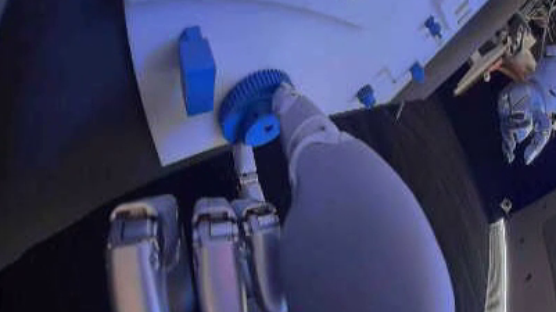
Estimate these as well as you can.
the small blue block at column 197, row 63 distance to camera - 6 cm
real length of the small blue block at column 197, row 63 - 3 cm
